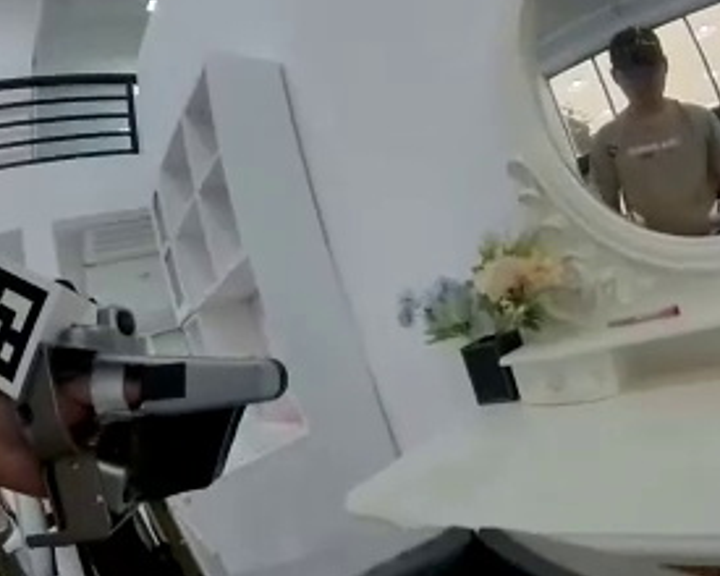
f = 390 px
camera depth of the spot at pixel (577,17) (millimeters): 569
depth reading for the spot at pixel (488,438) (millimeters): 552
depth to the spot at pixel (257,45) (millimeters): 1490
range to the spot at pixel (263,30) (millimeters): 1449
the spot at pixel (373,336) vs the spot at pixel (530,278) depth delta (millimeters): 600
